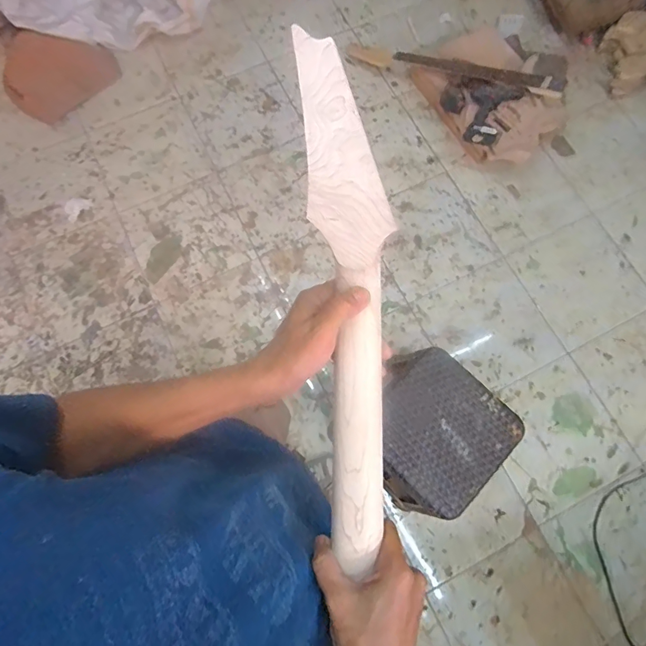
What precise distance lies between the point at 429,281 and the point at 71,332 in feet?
4.048

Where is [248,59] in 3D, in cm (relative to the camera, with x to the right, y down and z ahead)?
(-29.4, -104.2, 162.3)

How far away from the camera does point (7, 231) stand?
59.87 inches

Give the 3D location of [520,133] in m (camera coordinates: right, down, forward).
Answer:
(0.686, -0.657, 1.429)

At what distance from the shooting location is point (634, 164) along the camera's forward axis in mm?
1524

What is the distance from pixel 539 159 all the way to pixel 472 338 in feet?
2.480

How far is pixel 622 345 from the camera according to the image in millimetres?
1404

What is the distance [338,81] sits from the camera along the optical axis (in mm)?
334

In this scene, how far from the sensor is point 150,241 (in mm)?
1501

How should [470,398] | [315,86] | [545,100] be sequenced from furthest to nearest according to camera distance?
1. [545,100]
2. [470,398]
3. [315,86]

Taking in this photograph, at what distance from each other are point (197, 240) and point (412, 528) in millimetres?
1183

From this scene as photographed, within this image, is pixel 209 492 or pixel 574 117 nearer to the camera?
pixel 209 492

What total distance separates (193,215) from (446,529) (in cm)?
132.8

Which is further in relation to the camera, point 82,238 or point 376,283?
point 82,238

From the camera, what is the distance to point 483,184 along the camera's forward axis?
152.0 centimetres

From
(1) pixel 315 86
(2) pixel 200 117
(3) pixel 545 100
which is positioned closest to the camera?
(1) pixel 315 86

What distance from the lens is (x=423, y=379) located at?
3.087ft

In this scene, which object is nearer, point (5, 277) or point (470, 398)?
point (470, 398)

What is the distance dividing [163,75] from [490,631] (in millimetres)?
2196

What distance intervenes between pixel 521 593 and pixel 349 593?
113.9 cm

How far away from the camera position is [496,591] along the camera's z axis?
1221 mm

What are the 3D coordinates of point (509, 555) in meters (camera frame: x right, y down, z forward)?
(0.545, 0.676, 1.242)

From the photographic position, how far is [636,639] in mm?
1185
